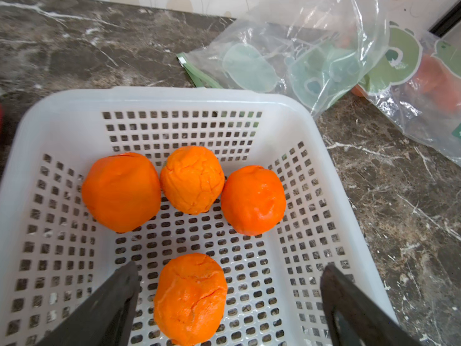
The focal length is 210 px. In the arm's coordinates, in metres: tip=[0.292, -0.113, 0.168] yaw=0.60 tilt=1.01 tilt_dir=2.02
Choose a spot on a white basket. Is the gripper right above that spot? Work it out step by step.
White basket: at (49, 255)
Spot straight below the gripper: (201, 281)
Offset right in the image ≈ -0.114 m
Offset up in the image ≈ 0.015 m
Image right, in the arm's axes = (cos(yaw), sin(yaw)) = (cos(0.60), sin(0.60)) = (0.825, 0.565)
Image up, in the arm's axes = (-sin(yaw), cos(yaw)) = (-0.565, 0.825)
Move = offset right × image right + offset up × image up = -0.114 × (0.825, 0.565) + 0.015 × (-0.565, 0.825) = (-0.103, -0.052) m
Goal = tip + move = (0.292, -0.113) + (-0.103, -0.052) = (0.189, -0.165) m
Distance to move = √((-0.103)² + (-0.052)²) = 0.115 m
Lined up (within 0.02 m)? 0.115 ≥ 0.02, so no
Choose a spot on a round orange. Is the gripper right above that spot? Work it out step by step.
Round orange: at (253, 197)
Spot straight below the gripper: (201, 281)
Offset right in the image ≈ 0.047 m
Offset up in the image ≈ 0.069 m
Image right, in the arm's axes = (cos(yaw), sin(yaw)) = (cos(0.60), sin(0.60)) = (0.825, 0.565)
Image up, in the arm's axes = (-sin(yaw), cos(yaw)) = (-0.565, 0.825)
Move = offset right × image right + offset up × image up = 0.047 × (0.825, 0.565) + 0.069 × (-0.565, 0.825) = (0.000, 0.083) m
Goal = tip + move = (0.292, -0.113) + (0.000, 0.083) = (0.292, -0.030) m
Distance to move = √(0.000² + 0.083²) = 0.083 m
Lined up (within 0.02 m)? 0.083 ≥ 0.02, so no
